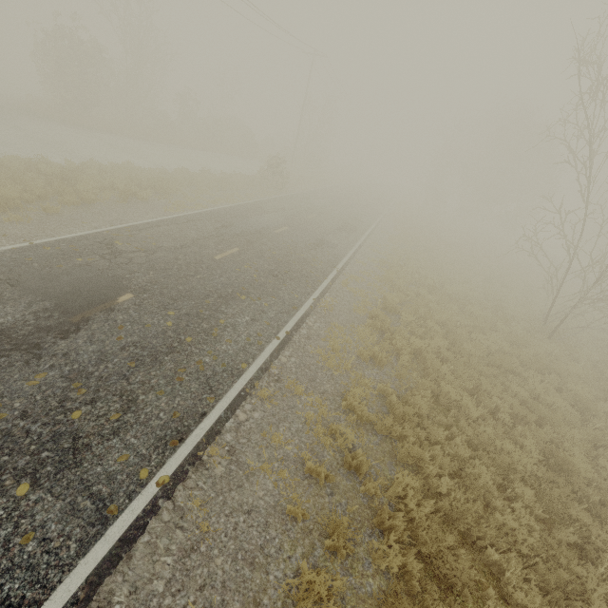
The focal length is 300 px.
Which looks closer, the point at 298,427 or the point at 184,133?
the point at 298,427

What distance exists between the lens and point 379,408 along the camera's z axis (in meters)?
7.20

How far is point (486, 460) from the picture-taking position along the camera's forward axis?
6.45m

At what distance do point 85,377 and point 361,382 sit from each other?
19.0 ft

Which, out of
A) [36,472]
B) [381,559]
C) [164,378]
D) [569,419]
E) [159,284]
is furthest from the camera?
[569,419]

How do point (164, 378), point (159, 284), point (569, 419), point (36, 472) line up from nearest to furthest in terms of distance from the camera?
point (36, 472) < point (164, 378) < point (159, 284) < point (569, 419)

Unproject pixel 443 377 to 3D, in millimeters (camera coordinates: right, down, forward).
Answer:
(4174, 2208, 9117)

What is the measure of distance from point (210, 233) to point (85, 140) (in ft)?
57.6

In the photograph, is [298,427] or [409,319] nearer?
[298,427]

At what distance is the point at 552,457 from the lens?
769cm

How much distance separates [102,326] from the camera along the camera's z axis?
6.39 metres

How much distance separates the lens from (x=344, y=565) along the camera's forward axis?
4.31 meters

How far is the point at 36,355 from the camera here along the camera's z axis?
5.35 meters

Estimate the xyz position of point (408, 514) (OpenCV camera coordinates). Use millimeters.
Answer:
(1762, 3564, 5148)

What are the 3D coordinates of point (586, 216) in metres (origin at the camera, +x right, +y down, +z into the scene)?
(12.14, -3.78, 13.06)

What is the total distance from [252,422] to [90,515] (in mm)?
2660

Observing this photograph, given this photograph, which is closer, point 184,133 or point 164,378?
point 164,378

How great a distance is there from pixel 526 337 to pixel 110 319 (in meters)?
15.6

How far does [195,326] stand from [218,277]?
103 inches

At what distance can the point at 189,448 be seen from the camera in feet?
16.1

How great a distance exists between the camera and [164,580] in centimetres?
364
